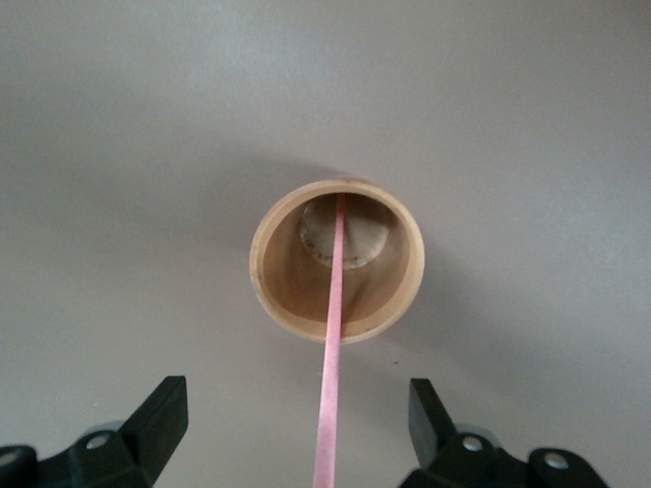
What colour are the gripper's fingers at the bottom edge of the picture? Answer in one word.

Black

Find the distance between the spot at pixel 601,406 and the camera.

The spot at pixel 601,406 sits about 327 millimetres away.

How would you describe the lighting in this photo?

The lighting is soft and somewhat dim, with faint shadows around the middle of the scene.

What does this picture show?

A round, tan, wooden-looking cup sits on a plain grey surface with a thin pink strip or stick extending from it, between two gripper fingers.

